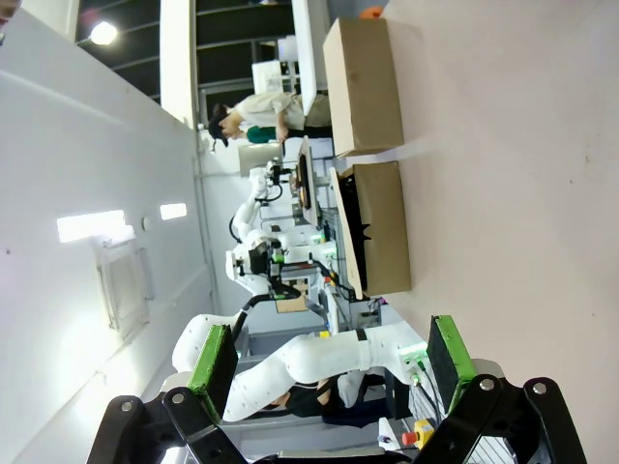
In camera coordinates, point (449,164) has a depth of 0.43 metres.
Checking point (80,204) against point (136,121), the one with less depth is point (80,204).
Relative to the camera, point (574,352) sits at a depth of 0.22 metres.
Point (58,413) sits 1.60 metres from the camera.
